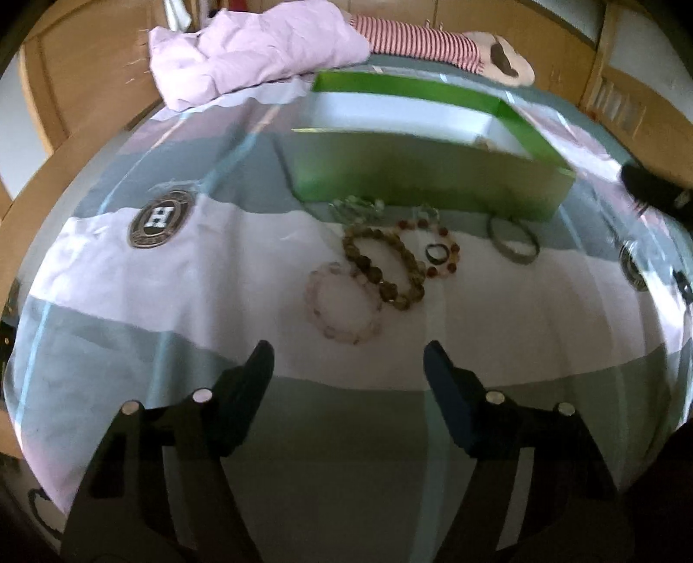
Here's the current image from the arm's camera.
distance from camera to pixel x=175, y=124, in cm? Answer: Close to 34 centimeters.
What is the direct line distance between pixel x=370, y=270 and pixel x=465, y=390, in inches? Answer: I'd say 5 inches.
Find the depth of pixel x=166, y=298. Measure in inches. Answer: Somewhere near 7 inches.
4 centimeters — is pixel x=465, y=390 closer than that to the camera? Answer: No.
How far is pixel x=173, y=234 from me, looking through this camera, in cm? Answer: The camera is 20 centimeters from pixel x=173, y=234.
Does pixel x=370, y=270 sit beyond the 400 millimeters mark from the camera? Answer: No.
